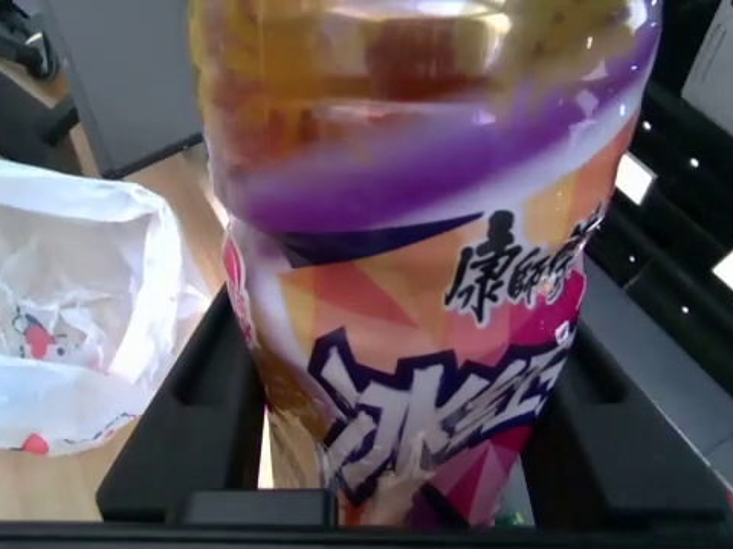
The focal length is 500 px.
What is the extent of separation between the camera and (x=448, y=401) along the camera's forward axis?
74 millimetres

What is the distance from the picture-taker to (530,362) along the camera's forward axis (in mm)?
75

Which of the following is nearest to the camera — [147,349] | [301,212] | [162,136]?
[301,212]

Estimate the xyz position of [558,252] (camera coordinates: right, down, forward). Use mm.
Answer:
(25, -3, 67)

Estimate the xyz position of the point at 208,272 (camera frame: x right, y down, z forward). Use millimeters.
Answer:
(-233, -3, 727)

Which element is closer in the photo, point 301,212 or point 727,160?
point 301,212

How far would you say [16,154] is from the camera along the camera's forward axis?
0.599 meters

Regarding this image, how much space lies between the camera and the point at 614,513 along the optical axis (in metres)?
0.064

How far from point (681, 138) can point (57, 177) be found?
3811mm

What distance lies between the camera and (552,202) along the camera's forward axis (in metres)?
0.062

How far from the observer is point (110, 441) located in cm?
43.3

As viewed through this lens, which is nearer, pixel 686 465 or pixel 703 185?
pixel 686 465

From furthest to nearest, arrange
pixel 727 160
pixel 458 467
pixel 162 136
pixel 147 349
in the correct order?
pixel 727 160
pixel 162 136
pixel 147 349
pixel 458 467

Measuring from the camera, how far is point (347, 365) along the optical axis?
71 millimetres

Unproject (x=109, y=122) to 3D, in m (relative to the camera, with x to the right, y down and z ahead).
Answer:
(-0.302, -0.179, 0.571)

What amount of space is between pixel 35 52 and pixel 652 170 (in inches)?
158.53

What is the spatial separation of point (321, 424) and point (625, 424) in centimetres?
4.6

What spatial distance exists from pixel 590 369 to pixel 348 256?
0.052m

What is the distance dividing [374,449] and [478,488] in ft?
0.075

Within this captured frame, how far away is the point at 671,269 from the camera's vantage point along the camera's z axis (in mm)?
4086

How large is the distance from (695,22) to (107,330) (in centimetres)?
339.2

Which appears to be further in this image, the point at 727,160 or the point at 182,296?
the point at 727,160

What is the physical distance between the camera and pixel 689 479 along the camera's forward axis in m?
0.068
